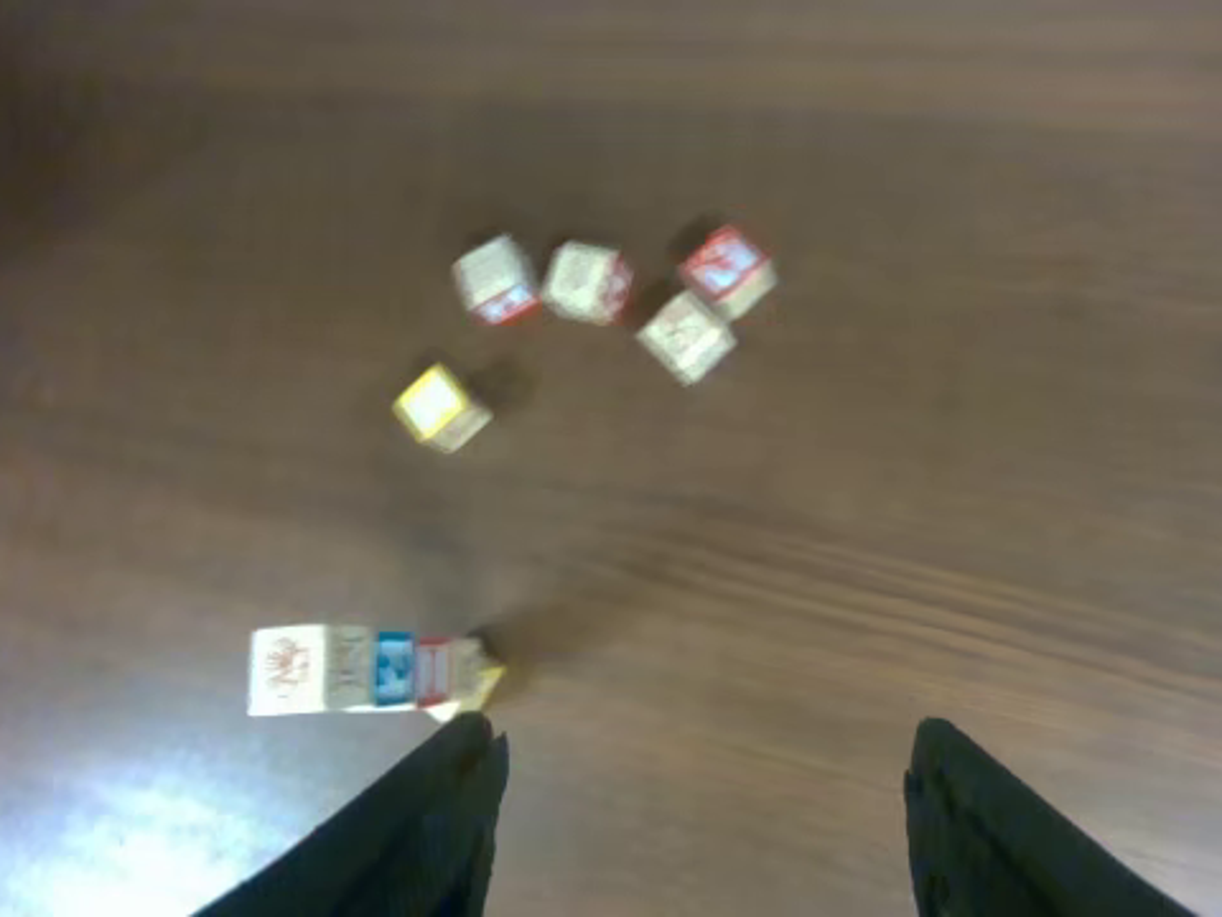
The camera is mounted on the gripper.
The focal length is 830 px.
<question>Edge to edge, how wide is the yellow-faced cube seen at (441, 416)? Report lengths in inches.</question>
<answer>1.6 inches.</answer>
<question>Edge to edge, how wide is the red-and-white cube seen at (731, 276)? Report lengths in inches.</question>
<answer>1.5 inches.</answer>
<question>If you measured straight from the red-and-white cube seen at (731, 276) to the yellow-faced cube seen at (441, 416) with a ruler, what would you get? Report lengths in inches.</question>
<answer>6.6 inches.</answer>
